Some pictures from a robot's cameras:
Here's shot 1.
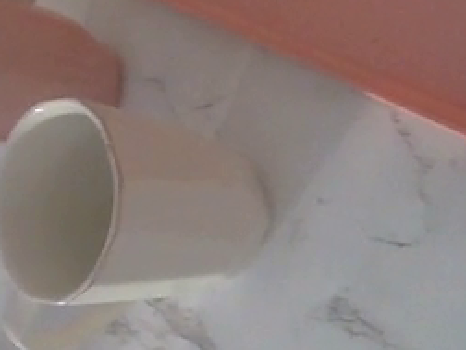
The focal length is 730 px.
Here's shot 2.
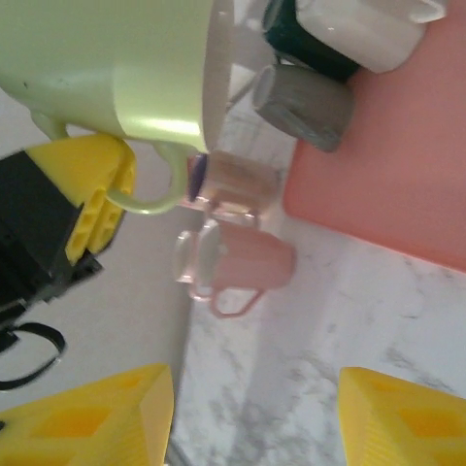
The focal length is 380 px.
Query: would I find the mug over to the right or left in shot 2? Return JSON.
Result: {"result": "right"}
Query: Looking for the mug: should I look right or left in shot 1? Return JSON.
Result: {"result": "left"}
